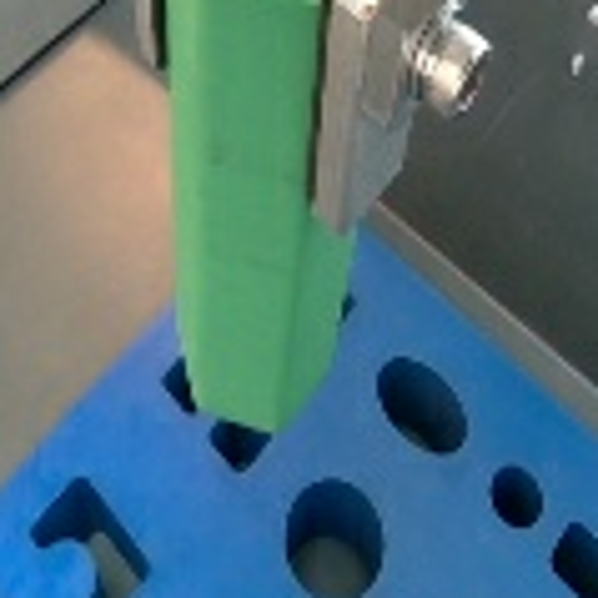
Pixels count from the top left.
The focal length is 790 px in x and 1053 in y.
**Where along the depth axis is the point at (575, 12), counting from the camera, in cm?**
Approximately 34.0 cm

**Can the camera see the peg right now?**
Yes

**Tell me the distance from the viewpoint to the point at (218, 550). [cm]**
Approximately 34.1 cm

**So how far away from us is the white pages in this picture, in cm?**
Not in view

